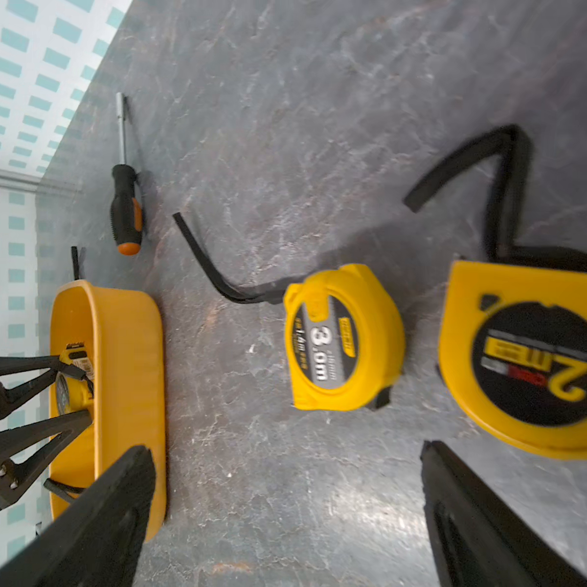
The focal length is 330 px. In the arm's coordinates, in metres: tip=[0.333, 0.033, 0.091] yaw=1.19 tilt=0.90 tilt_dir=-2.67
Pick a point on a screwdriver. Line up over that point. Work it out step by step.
Screwdriver: pixel (125, 213)
Spot straight below the gripper: (408, 409)
Gap right in the picture ≈ -0.286 m
Gap up in the picture ≈ 0.136 m
Picture right, in the arm's axes = (cos(yaw), sin(yaw)) = (cos(1.19), sin(1.19)) = (0.372, 0.928)
Picture up, in the arm's axes = (-sin(yaw), cos(yaw)) = (-0.928, 0.372)
Move = gap right * picture right + gap up * picture up = -0.286 * (0.372, 0.928) + 0.136 * (-0.928, 0.372) = (-0.233, -0.215) m
Target = tip + move = (0.333, 0.033) + (-0.233, -0.215) = (0.100, -0.182) m
Distance to move = sqrt((-0.233)^2 + (-0.215)^2) = 0.317 m
Lined up already (within 0.02 m)? 0.317 >= 0.02, so no
